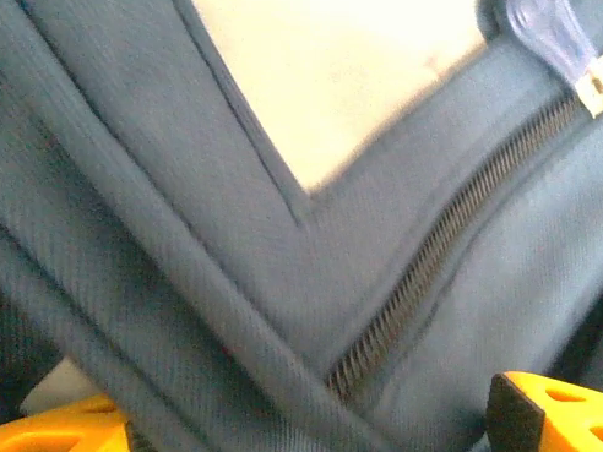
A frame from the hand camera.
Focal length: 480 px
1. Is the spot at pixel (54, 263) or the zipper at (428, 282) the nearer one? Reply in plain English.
Of the spot at pixel (54, 263) and the zipper at (428, 282), the camera is closer to the spot at pixel (54, 263).
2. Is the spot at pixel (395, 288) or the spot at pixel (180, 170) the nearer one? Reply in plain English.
Of the spot at pixel (395, 288) and the spot at pixel (180, 170), the camera is closer to the spot at pixel (180, 170).
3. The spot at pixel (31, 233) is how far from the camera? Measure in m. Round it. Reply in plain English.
The scene depth at the spot at pixel (31, 233) is 0.07 m.
